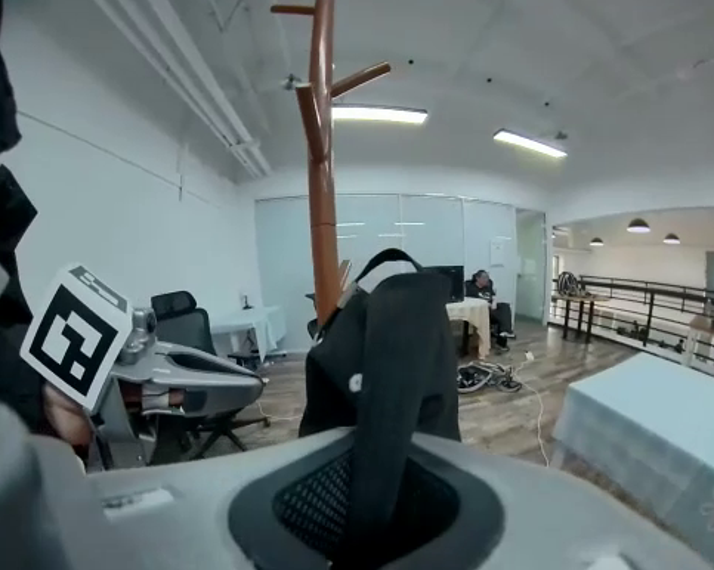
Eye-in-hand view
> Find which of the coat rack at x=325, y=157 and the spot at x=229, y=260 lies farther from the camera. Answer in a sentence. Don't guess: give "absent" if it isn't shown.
When the coat rack at x=325, y=157 and the spot at x=229, y=260 are compared by camera distance, the farther is the spot at x=229, y=260.
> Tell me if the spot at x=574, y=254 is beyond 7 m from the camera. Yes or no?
no
